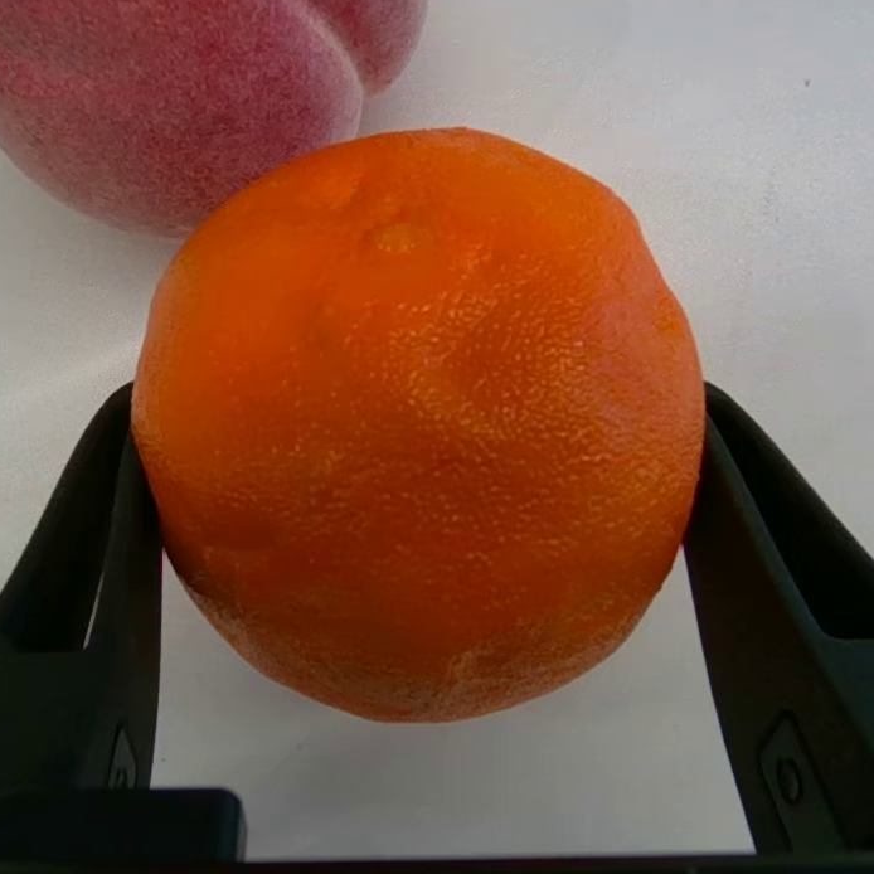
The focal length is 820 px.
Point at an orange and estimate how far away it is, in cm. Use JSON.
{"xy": [419, 391], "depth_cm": 7.8}
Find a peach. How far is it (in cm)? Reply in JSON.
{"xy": [156, 78], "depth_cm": 10.2}
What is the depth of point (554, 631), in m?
0.087
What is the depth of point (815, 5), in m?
0.166
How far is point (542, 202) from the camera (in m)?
0.087
